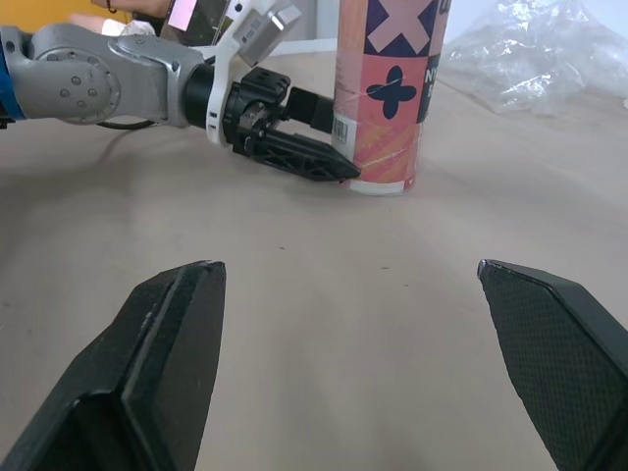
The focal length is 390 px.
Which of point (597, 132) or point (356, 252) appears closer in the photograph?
point (356, 252)

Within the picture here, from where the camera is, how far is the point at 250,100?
0.893 ft

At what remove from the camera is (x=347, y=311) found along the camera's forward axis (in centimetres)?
18.7

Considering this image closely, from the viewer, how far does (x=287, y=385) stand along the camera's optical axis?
15.4cm

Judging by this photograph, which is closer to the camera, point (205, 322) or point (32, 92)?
point (205, 322)

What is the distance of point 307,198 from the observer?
270 mm

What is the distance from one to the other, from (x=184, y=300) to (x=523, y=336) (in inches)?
2.75

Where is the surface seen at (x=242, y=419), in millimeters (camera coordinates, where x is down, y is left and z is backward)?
(67, 27, -141)

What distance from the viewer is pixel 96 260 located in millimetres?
212

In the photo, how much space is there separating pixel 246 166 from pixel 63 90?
0.431ft

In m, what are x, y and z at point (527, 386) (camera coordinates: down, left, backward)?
(0.031, -0.045, -0.080)

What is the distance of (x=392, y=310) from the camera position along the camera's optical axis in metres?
0.19

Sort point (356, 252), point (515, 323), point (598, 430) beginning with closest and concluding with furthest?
point (598, 430) < point (515, 323) < point (356, 252)

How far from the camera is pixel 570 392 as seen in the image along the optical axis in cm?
6.7

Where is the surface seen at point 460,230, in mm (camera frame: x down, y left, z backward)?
(-4, -93, -246)

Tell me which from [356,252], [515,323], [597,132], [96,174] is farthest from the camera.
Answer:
[597,132]

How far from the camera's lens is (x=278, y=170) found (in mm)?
303

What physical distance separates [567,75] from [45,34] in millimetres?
489

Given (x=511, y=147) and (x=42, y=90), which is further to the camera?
(x=511, y=147)

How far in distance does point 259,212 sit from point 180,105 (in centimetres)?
10.7

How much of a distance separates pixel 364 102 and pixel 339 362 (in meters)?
0.16

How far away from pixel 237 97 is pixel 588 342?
25.9 cm

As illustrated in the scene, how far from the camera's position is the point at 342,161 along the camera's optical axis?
26.6 cm
